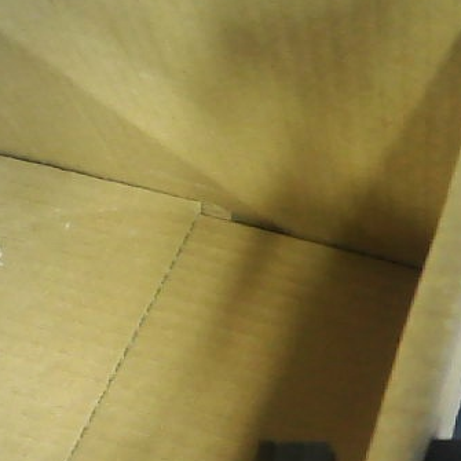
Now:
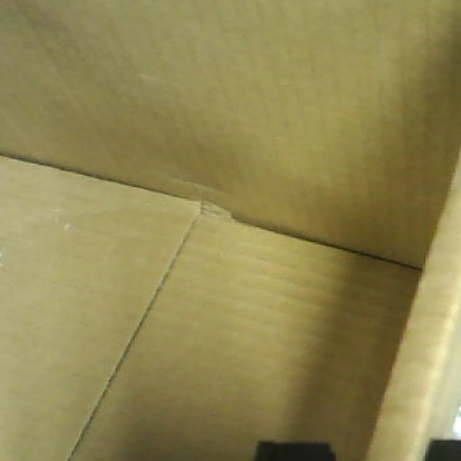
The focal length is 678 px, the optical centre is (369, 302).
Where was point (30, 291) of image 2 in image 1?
[31, 289]
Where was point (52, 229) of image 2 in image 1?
[53, 228]
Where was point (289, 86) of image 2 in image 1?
[289, 86]
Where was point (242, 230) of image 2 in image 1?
[242, 229]
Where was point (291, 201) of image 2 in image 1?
[290, 201]
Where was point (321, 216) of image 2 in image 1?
[321, 216]
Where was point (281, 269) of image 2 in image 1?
[281, 268]
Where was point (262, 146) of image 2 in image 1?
[262, 146]
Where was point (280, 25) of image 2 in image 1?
[280, 26]
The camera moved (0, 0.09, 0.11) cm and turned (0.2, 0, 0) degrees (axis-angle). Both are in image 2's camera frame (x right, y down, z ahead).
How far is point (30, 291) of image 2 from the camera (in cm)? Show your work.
In image 1: (31, 289)
Lens distortion: small
Without the rotation = (31, 289) rotated by (-0.2, 0, 0) degrees = (31, 291)
Shift in x = 31 - 30 = 1 px, too small to triangulate
Depth by eye ≈ 33.4 cm
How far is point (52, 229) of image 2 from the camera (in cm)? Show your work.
In image 1: (53, 228)
Lens distortion: small
Without the rotation = (53, 228) rotated by (-0.2, 0, 0) degrees = (53, 230)
Shift in x = 53 - 52 = 1 px, too small to triangulate
Depth by eye ≈ 34.9 cm
